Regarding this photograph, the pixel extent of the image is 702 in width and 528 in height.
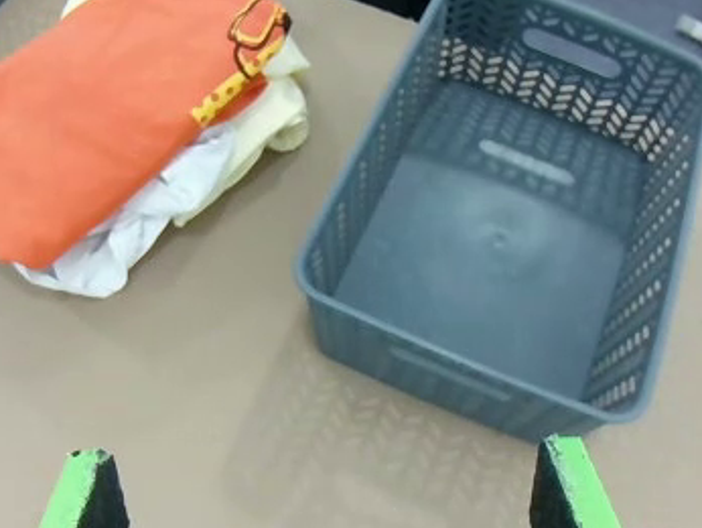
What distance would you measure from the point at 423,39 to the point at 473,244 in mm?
164

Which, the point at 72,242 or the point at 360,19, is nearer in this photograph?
the point at 72,242

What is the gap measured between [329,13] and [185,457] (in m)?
0.428

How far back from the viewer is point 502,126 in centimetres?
62.3

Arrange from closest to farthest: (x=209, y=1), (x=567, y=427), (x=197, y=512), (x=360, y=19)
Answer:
(x=567, y=427) < (x=197, y=512) < (x=209, y=1) < (x=360, y=19)

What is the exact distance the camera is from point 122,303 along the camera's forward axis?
545 mm

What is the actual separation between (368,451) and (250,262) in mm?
169

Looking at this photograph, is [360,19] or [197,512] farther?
[360,19]

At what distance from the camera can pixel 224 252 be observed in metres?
0.566

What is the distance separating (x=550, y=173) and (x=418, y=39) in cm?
17.6

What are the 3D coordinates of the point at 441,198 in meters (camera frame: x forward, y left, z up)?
(0.590, -0.073, 0.053)

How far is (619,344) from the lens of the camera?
0.488m

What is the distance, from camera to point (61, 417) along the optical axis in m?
0.505

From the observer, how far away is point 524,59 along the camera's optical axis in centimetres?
59.1

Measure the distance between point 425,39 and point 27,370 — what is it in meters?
0.386

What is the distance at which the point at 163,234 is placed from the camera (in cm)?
57.1

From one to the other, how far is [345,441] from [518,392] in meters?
0.143

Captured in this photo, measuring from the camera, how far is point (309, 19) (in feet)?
2.209

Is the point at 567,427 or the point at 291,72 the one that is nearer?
the point at 567,427

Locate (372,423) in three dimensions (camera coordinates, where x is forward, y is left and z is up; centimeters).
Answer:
(51.4, -1.5, -11.3)

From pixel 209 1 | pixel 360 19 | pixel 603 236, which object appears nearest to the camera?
pixel 209 1

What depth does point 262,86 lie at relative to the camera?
536mm

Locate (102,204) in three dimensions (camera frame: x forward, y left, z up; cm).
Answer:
(48.7, 17.1, 4.1)
